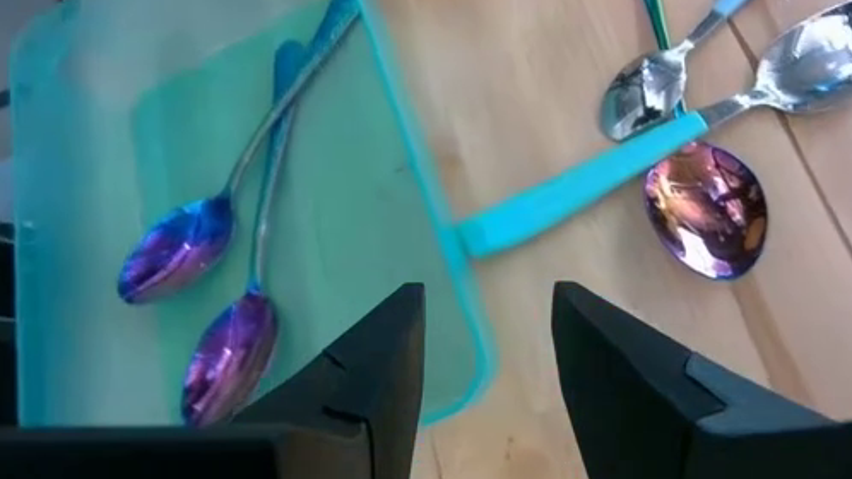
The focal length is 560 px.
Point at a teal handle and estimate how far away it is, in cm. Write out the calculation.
Position in the image: (541, 206)
Endpoints: (463, 245), (708, 126)
Span in pixels = sqrt((708 - 463)^2 + (245 - 126)^2) = 272 px
Real span ≈ 11.1 cm
Depth = focal length * real span / span in pixels = 560 * 11.1 / 272 = 22.9 cm
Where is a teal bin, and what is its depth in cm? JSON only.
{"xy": [141, 64], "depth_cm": 32.7}
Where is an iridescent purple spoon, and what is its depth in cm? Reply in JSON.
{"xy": [180, 248], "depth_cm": 27.1}
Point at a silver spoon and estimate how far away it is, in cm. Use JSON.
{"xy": [840, 48], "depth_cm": 20.9}
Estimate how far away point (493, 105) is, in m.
0.267
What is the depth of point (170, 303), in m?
0.290
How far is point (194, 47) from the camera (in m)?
0.329
